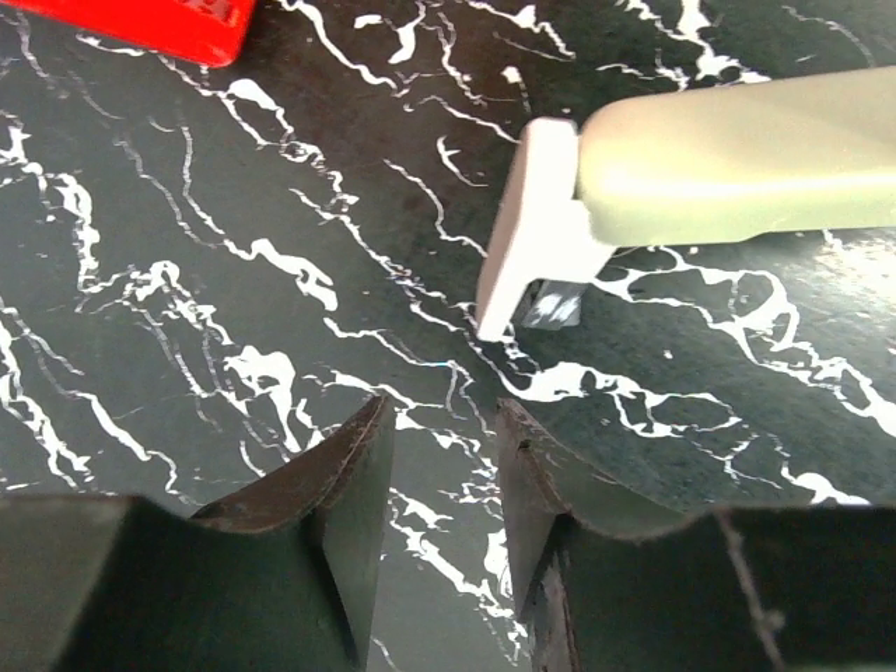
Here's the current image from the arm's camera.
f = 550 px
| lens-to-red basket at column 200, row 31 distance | 21.4 cm |
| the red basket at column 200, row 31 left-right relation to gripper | left |
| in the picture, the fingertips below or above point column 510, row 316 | below |
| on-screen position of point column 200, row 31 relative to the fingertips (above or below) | above |
